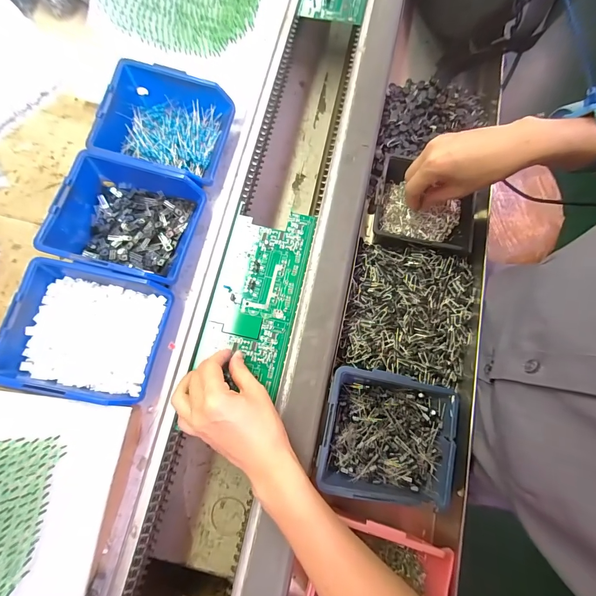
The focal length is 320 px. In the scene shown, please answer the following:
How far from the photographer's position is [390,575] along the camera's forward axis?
26.0cm

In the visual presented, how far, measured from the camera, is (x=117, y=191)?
0.371 m

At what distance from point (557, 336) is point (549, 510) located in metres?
0.113

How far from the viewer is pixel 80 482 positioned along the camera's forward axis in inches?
10.60

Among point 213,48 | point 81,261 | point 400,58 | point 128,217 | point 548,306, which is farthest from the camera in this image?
point 400,58

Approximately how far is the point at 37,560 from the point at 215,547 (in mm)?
197

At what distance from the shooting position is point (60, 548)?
25.8 cm

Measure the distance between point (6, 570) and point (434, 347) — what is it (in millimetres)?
433

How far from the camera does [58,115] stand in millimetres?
411

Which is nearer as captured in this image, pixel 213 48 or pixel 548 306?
pixel 548 306

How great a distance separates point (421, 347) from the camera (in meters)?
0.380

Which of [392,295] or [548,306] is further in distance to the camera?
[392,295]

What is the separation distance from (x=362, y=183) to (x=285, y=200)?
6.24 inches

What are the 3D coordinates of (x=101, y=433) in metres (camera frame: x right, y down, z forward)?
(-0.172, 0.119, 0.278)

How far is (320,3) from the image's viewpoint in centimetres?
46.2

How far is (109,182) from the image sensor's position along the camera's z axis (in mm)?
365

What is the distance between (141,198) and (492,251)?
0.715 meters

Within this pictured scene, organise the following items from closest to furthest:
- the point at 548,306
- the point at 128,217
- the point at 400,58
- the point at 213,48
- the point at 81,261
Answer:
1. the point at 548,306
2. the point at 81,261
3. the point at 128,217
4. the point at 213,48
5. the point at 400,58

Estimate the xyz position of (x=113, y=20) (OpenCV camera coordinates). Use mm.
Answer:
(-233, -351, 401)

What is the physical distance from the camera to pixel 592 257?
224 mm

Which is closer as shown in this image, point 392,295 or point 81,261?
point 81,261

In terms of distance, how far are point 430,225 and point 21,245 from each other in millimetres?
486

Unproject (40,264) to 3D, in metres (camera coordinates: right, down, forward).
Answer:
(-0.245, -0.032, 0.302)
